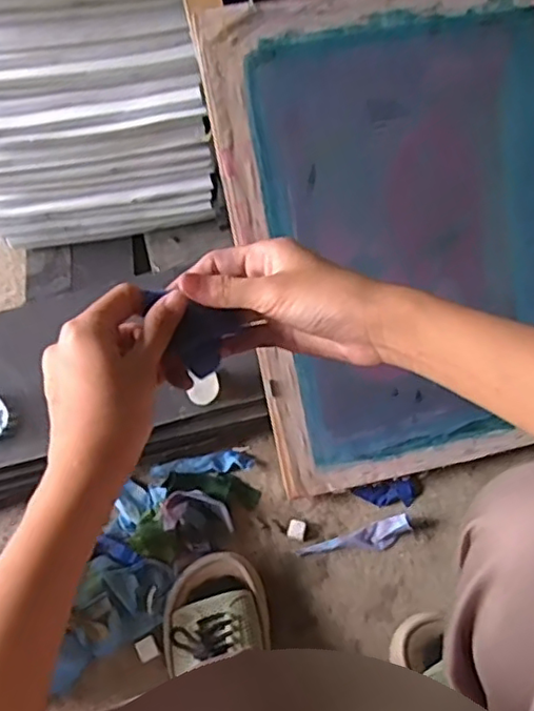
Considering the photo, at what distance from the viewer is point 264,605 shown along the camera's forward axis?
64.6cm

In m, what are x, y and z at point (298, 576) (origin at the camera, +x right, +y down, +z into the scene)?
(0.034, 0.239, 0.677)

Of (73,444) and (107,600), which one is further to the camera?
(107,600)

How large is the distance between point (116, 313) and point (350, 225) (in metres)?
0.34

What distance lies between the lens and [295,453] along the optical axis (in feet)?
2.25

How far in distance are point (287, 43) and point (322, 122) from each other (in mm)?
71

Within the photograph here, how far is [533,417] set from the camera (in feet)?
1.01

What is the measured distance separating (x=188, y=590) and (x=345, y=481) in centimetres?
20.1

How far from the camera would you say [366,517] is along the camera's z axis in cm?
70.6

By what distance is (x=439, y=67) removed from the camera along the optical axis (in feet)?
2.05

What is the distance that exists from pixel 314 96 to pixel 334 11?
0.07 meters

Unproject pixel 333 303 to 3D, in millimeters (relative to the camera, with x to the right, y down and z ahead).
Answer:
(35, -26, 337)

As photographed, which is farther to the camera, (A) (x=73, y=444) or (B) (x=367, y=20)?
(B) (x=367, y=20)

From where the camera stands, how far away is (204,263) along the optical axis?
1.260ft

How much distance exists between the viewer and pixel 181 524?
2.282ft

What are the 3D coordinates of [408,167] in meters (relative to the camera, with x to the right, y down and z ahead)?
(0.136, -0.177, 0.635)

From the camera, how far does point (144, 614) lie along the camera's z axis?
0.66 m

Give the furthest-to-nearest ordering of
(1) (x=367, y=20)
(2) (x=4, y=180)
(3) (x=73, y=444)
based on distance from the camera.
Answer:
(2) (x=4, y=180) > (1) (x=367, y=20) > (3) (x=73, y=444)

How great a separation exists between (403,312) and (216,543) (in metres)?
0.45

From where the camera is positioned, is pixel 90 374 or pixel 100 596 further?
pixel 100 596

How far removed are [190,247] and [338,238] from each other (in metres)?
0.31

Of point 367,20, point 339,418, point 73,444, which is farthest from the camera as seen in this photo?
point 339,418

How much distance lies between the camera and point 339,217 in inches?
24.93
